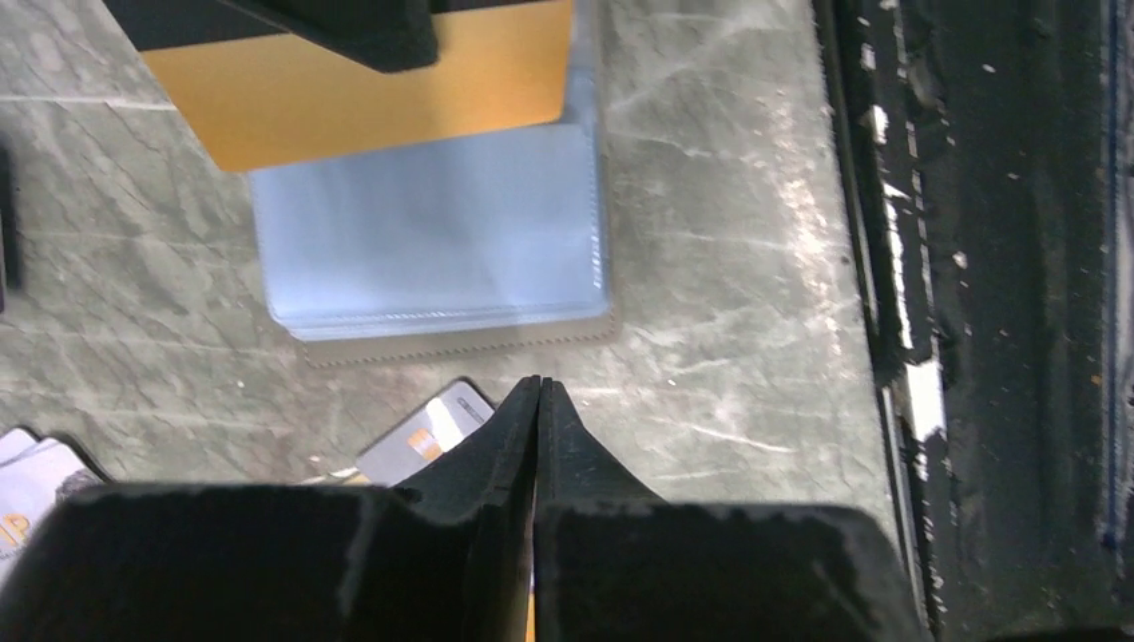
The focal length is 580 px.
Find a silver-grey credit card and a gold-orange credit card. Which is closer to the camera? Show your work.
Silver-grey credit card: at (425, 431), depth ≈ 20.1 cm
Gold-orange credit card: at (388, 94), depth ≈ 12.9 cm
Depths: 12.9 < 20.1
Closer: gold-orange credit card
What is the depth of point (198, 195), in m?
0.175
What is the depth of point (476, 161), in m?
0.155
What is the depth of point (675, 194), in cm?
17.2
